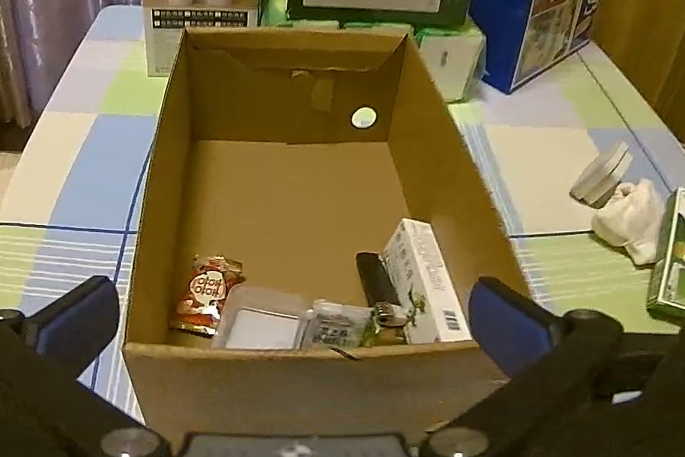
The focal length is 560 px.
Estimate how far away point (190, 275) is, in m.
0.424
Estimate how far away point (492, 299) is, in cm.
12.0
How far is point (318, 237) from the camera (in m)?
0.478
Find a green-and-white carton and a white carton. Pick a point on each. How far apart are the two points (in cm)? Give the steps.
Green-and-white carton: at (680, 284), depth ~ 39.7 cm
White carton: at (412, 257), depth ~ 40.7 cm
Offset in the image plane ~ 25.2 cm
Depth offset = 40.7 - 39.7 = 1.0 cm
Straight-line distance = sqrt(offset in the image plane**2 + depth offset**2) = sqrt(25.2**2 + 1.0**2) = 25.2 cm
